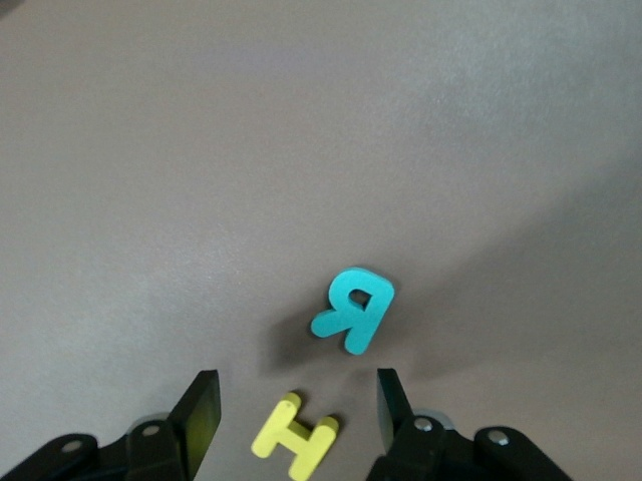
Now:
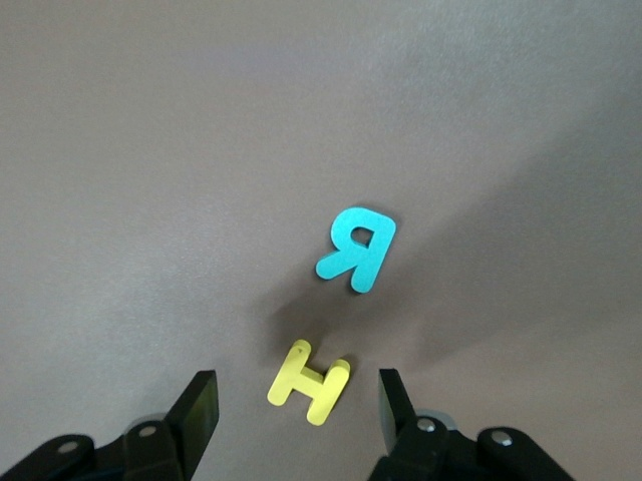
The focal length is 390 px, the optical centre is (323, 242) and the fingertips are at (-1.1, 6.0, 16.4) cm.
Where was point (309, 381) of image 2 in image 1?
[294, 436]
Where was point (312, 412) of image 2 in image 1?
[295, 468]
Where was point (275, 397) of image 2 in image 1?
[259, 449]
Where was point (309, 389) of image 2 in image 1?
[294, 444]
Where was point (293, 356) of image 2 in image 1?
[281, 409]
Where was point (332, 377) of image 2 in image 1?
[318, 435]
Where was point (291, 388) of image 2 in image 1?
[276, 441]
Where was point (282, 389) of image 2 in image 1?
[267, 441]
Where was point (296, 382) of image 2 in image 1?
[281, 436]
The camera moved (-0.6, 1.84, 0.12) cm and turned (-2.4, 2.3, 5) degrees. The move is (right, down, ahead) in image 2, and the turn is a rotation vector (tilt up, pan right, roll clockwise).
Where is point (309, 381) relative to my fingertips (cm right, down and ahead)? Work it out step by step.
Same point in image 1: (294, 436)
Lens distortion: small
Without the rotation = (294, 436) rotated by (2.4, -2.3, -5) degrees = (295, 419)
Shift in y = 419 - 381 = 38 px
Pixels from centre = 419 - 242 = 177 px
Depth = (focal length × move down - pixels from centre × move ahead) / shift = (390 × 1.84 - 177 × 0.12) / 38 = (717.6 - 21.24) / 38 = 696.36 / 38 = 18.3 cm
Right of the camera = (x - centre x) × depth / focal length = (309 - 323) × 18.3 / 390 = -0.7 cm
Down from the camera = (y - centre y) × depth / focal length = (381 - 242) × 18.3 / 390 = 6.5 cm
Offset = (right, down, depth) - fingertips = (-0.7, 6.5, 18.3) - (-1.1, 6.0, 16.4) = (0.4, 0.5, 1.9) cm
If I closed now, would that point be between the fingertips? no
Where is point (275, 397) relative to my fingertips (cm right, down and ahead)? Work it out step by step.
Same point in image 1: (259, 449)
Lens distortion: small
Without the rotation = (259, 449) rotated by (2.4, -2.3, -5) degrees = (262, 435)
Shift in y = 435 - 397 = 38 px
Pixels from centre = 435 - 242 = 193 px
Depth = (focal length × move down - pixels from centre × move ahead) / shift = (390 × 1.84 - 193 × 0.12) / 38 = (717.6 - 23.16) / 38 = 694.44 / 38 = 18.3 cm
Right of the camera = (x - centre x) × depth / focal length = (275 - 323) × 18.3 / 390 = -2.3 cm
Down from the camera = (y - centre y) × depth / focal length = (397 - 242) × 18.3 / 390 = 7.3 cm
Offset = (right, down, depth) - fingertips = (-2.3, 7.3, 18.3) - (-1.1, 6.0, 16.4) = (-1.2, 1.3, 1.9) cm
If I closed now, would that point be between the fingertips? no
